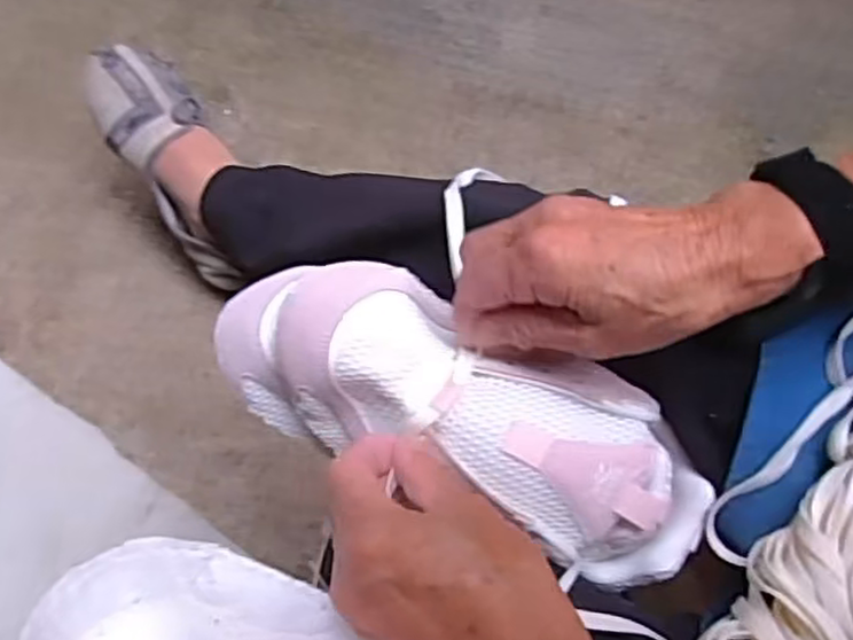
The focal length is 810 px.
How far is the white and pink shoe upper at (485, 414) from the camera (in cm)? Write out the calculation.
Edge pixels: (223, 307), (702, 535)
Physical span ~ 25.5 cm
Span in pixels = sqrt((702 - 223)**2 + (535 - 307)**2) = 530 px
Distance from the camera = focal length * physical span / span in pixels = 810 * 25.5 / 530 = 39.0 cm
